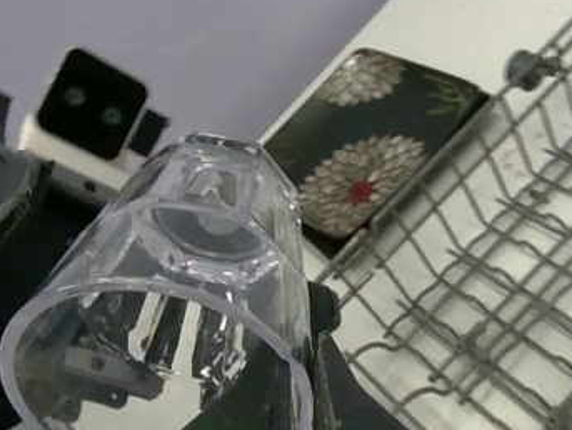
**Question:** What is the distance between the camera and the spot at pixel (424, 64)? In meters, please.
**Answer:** 0.700 m

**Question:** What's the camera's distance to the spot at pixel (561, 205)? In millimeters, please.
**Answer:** 500 mm

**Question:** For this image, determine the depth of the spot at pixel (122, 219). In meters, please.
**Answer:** 0.144 m

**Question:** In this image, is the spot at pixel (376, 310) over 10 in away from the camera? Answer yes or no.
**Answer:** Yes

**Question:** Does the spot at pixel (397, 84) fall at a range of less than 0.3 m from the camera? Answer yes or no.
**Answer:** No

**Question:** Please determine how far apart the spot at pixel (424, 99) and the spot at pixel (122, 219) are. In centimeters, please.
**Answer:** 52.4 cm

